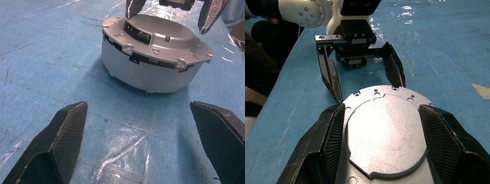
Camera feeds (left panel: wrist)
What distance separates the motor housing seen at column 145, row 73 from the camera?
By my estimate, the motor housing seen at column 145, row 73 is 10.7 centimetres from the camera.
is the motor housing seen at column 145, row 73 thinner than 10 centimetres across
yes
